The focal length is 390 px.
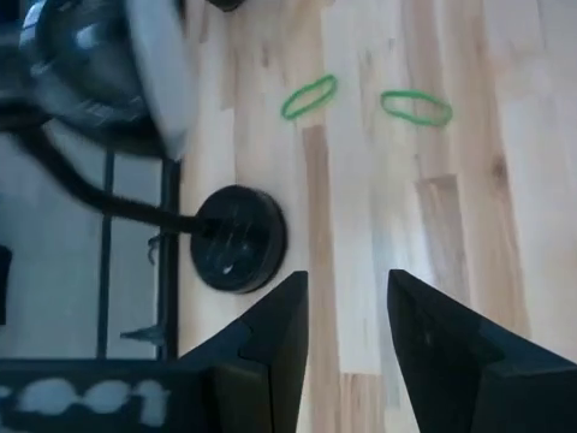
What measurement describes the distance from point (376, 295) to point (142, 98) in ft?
0.886

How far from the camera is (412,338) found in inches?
3.30

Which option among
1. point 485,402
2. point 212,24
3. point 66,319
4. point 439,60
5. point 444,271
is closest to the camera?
point 485,402

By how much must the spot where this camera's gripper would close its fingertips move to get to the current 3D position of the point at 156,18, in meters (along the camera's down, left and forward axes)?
(-0.129, 0.090, 0.111)

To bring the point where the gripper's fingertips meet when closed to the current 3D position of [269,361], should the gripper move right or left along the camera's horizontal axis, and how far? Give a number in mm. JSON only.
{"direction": "left", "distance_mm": 21}

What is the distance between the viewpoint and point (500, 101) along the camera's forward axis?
1.129 feet

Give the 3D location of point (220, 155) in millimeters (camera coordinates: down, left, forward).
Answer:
(-79, 88, 517)

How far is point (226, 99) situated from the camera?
1.732 ft

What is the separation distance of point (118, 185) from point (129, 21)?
6.543ft

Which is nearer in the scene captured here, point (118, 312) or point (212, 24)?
point (212, 24)

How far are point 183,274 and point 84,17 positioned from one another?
1.148 ft

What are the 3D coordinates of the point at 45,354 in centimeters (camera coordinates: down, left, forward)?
(71.7, 126.2, 209.4)

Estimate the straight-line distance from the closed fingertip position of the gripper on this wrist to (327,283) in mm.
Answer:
306

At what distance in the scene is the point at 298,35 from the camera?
48.0 cm

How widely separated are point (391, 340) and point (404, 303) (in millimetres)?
302

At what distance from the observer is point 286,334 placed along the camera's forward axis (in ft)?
0.224

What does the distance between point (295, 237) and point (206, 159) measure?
0.179m

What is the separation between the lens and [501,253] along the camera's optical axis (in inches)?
12.79

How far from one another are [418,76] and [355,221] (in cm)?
16.3

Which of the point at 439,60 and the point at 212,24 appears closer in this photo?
the point at 439,60

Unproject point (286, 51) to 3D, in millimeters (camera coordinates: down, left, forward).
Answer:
(-206, 1, 487)

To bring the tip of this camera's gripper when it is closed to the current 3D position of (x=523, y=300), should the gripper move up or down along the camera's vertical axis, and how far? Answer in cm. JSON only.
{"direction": "down", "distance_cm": 5.0}

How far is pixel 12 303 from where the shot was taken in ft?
7.633

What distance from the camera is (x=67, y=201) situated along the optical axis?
2.200 m

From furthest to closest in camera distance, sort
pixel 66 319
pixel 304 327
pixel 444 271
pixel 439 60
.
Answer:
pixel 66 319, pixel 439 60, pixel 444 271, pixel 304 327

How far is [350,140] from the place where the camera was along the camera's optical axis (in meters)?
0.420

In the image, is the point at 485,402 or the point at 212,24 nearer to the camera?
the point at 485,402
